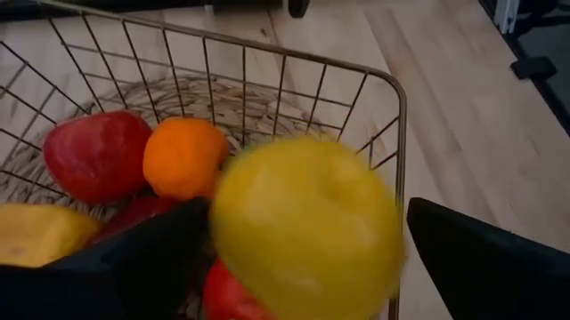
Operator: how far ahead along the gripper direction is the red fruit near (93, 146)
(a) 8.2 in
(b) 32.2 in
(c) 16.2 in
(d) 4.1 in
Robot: d
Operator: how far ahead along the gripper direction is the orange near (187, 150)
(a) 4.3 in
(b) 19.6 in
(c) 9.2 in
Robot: a
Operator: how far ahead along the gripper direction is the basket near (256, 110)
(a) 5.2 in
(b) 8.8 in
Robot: b
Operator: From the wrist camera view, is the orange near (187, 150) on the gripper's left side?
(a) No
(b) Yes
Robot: b
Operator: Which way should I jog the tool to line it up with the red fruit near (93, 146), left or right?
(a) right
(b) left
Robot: b
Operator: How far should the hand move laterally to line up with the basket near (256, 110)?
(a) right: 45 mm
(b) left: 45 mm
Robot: b
